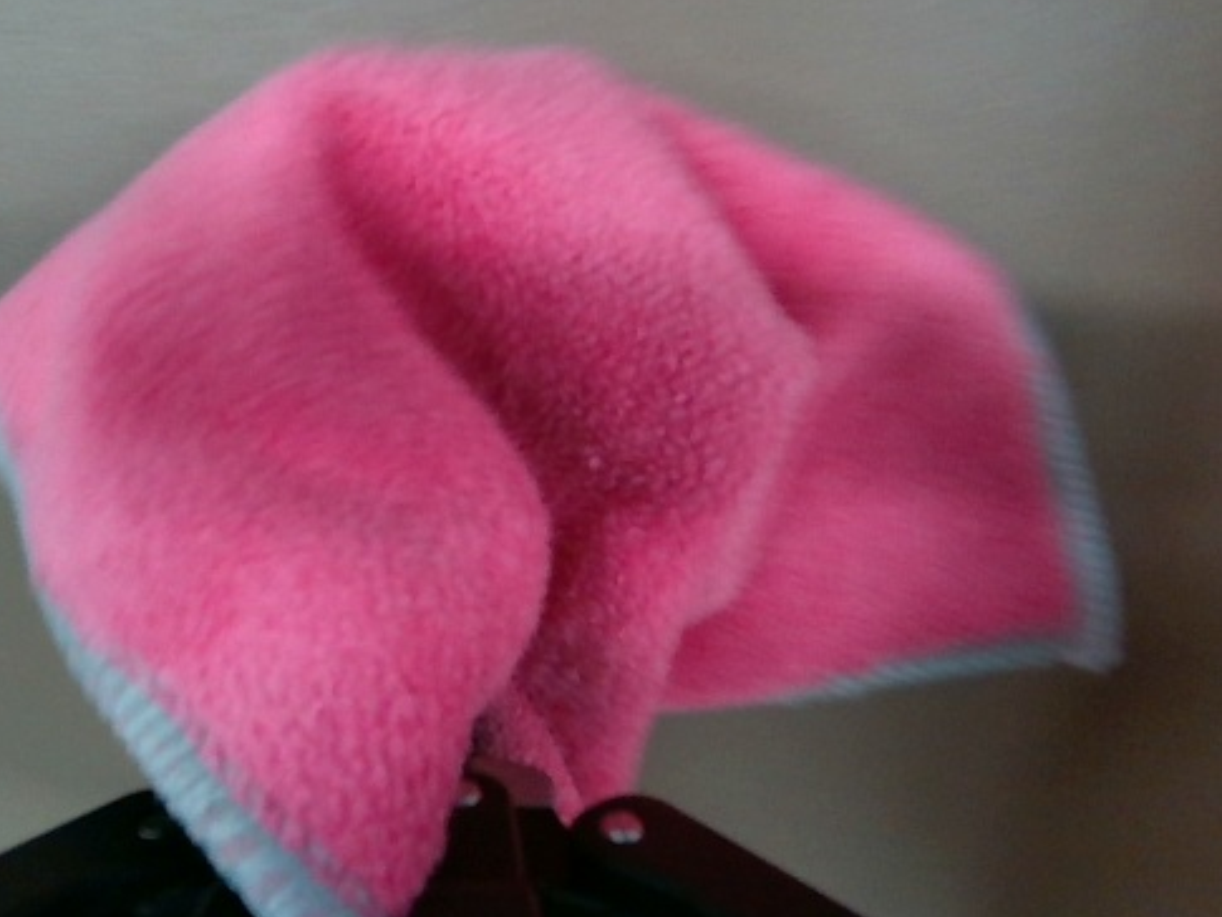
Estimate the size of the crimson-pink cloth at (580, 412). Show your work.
Physical size ≈ 14.5 cm
Opposite edges: (53, 627), (970, 254)
Apparent size = sqrt((970 - 53)^2 + (627 - 254)^2) = 990 px
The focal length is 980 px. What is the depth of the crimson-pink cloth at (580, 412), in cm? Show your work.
Depth = focal length * physical size / apparent size = 980 * 14.5 / 990 = 14.4 cm
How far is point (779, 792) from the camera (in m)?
0.183
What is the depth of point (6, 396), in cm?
13.9
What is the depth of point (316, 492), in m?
0.119
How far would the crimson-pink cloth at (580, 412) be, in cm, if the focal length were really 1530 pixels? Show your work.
Depth = focal length * physical size / apparent size = 1530 * 14.5 / 990 = 22.4 cm
